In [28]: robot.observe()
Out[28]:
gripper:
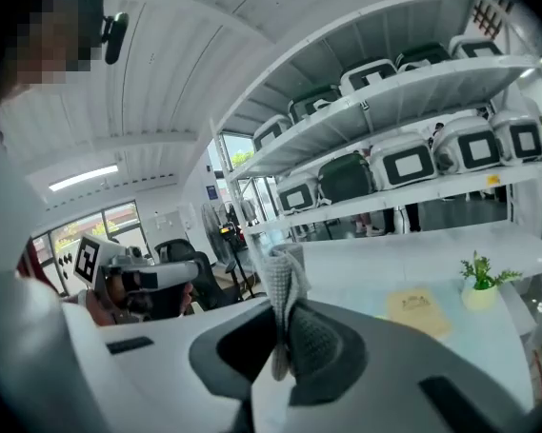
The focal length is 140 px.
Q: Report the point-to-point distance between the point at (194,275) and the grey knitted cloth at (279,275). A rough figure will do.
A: 147mm
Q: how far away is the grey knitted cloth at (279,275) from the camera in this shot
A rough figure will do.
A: 87mm
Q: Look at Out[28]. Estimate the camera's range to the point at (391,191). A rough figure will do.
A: 504mm
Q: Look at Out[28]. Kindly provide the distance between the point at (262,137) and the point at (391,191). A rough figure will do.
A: 827mm
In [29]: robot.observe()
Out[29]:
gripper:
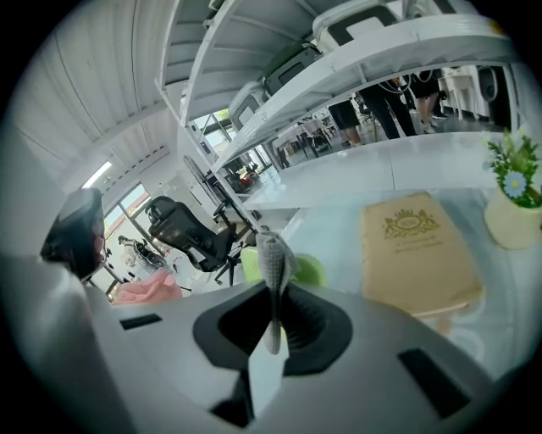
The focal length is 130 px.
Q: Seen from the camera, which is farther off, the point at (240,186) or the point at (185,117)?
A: The point at (240,186)
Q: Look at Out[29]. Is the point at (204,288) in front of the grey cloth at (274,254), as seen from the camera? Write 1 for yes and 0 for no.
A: 0
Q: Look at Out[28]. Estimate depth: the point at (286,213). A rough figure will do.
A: 951mm
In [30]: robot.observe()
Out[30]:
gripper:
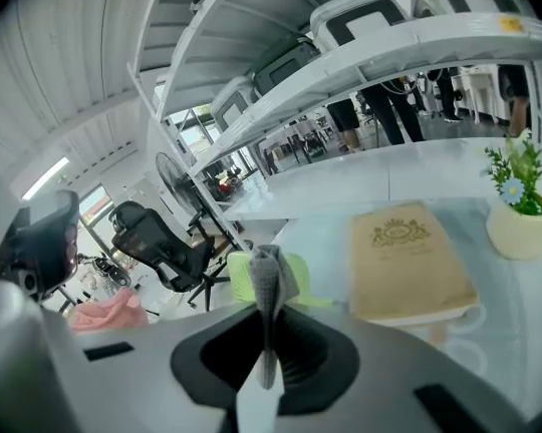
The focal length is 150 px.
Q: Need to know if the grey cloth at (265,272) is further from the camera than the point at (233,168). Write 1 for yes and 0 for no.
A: 0
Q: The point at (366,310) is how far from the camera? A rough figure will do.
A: 146mm
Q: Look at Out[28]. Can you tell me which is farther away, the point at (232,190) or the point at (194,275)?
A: The point at (232,190)
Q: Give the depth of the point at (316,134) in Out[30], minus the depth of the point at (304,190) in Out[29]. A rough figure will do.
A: 2267mm
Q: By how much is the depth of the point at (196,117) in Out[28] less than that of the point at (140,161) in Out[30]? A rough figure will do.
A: 896mm
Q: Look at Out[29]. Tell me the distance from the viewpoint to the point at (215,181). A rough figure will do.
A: 1479mm
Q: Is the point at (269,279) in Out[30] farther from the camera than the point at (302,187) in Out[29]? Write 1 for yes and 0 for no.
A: 0
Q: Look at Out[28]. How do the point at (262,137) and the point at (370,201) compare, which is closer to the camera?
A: The point at (370,201)
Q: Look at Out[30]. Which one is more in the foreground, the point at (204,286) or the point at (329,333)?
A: The point at (329,333)
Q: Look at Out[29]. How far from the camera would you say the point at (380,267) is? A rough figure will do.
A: 144mm
